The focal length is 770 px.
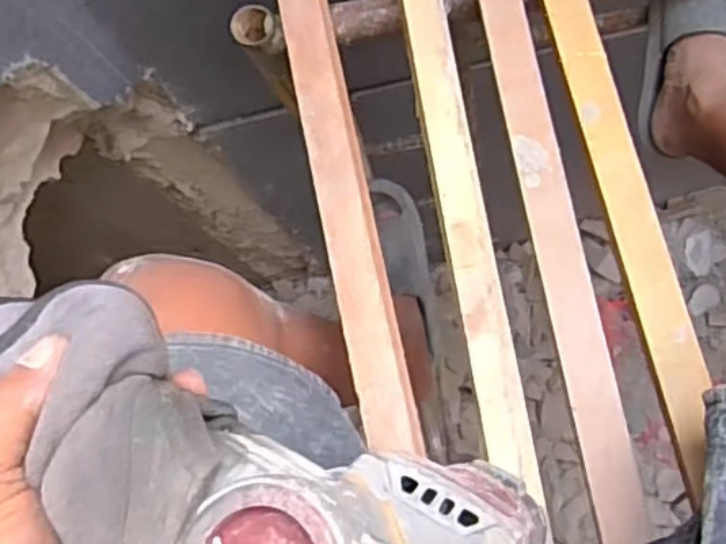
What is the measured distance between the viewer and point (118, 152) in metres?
1.426

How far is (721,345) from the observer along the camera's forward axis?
7.517ft

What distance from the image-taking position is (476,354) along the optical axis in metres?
0.597

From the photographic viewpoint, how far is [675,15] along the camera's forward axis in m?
0.771

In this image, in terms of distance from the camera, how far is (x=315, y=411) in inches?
21.06

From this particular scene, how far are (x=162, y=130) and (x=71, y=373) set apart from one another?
3.660 ft

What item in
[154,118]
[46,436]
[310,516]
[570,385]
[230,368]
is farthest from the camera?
[154,118]

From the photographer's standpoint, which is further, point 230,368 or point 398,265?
point 398,265

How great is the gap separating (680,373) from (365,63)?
2.412 feet

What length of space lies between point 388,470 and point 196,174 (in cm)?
143.1

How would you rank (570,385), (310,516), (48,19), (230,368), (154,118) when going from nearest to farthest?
1. (310,516)
2. (230,368)
3. (570,385)
4. (48,19)
5. (154,118)

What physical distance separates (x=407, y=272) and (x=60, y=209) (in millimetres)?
877

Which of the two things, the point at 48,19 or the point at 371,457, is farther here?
the point at 48,19

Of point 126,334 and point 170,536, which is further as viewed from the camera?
point 126,334

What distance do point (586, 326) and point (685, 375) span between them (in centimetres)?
8.1

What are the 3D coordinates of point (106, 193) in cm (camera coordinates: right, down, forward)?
(-49.8, -16.1, 161.9)

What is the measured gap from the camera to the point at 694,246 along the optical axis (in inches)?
91.63

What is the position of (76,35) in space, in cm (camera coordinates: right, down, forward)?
(-34.9, -29.4, 99.8)

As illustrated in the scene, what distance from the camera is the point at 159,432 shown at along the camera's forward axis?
0.325 metres

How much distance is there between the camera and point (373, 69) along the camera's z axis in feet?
3.729

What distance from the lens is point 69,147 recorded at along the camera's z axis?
1.178 metres

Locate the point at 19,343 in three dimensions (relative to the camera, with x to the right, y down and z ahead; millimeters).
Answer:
(-142, 29, 357)

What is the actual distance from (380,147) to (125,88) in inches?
14.35
